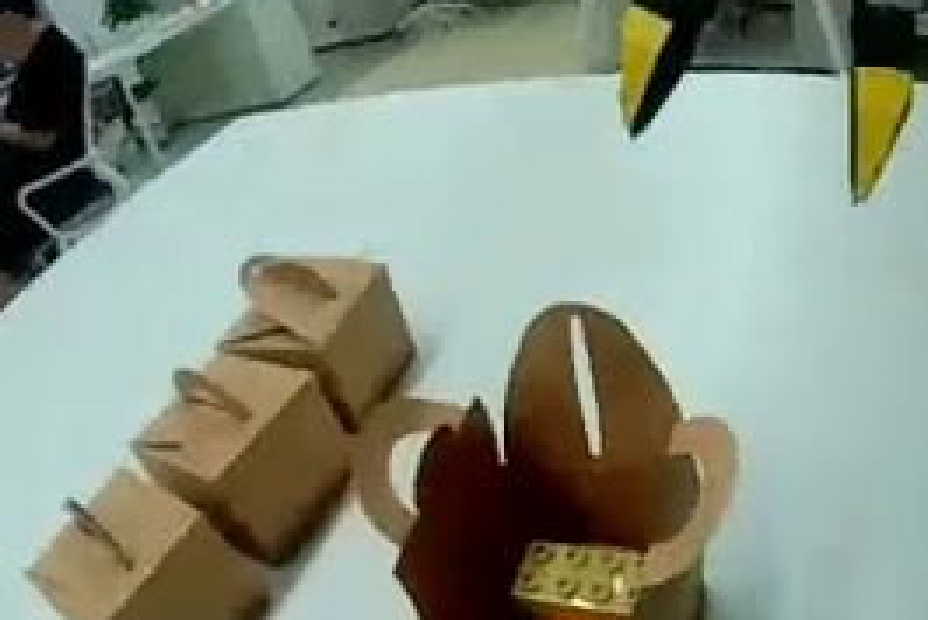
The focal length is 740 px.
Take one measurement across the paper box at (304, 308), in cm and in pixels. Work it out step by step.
Actual span ≈ 13.6 cm
Endpoints: (244, 273), (403, 368)
Apparent span = sqrt((403 - 244)^2 + (368 - 273)^2) = 185 px
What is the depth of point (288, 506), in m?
0.454
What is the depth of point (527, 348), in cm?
29.8
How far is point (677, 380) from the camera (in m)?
0.476
